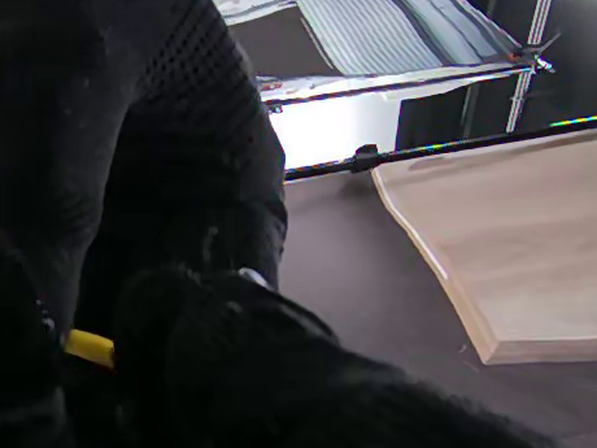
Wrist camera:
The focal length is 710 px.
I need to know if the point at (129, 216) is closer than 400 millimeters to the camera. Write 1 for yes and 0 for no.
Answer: 1
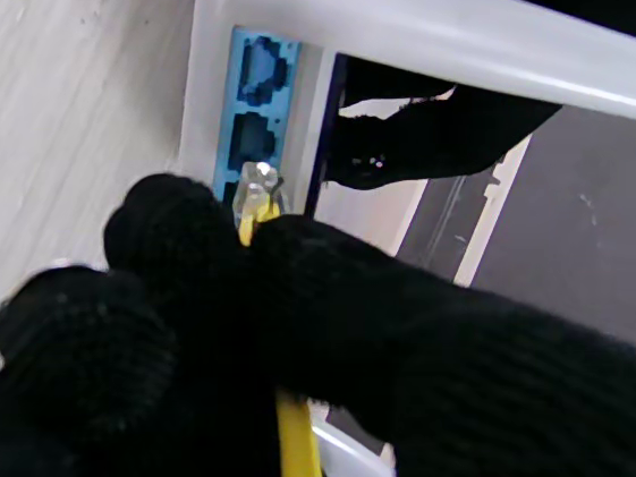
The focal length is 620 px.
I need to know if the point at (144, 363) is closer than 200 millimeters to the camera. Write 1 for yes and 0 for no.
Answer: 1
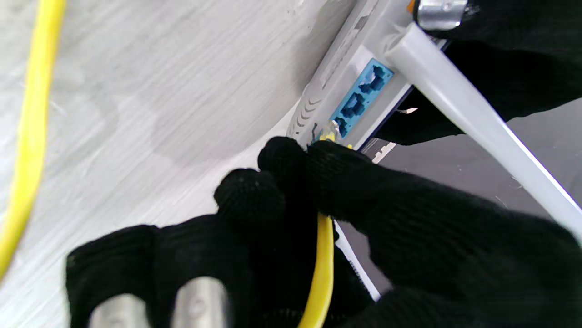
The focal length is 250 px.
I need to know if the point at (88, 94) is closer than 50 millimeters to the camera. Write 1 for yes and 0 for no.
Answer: 0
